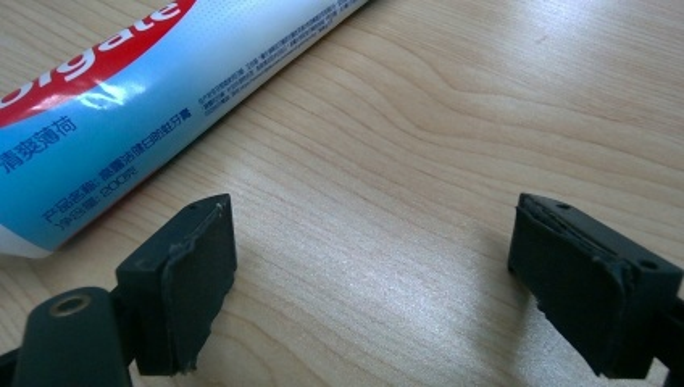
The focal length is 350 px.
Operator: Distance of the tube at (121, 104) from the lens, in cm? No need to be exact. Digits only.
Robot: 10
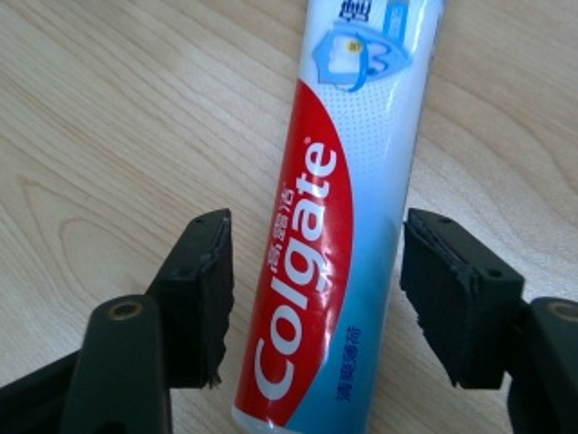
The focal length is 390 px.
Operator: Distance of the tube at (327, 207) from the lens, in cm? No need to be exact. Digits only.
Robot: 11
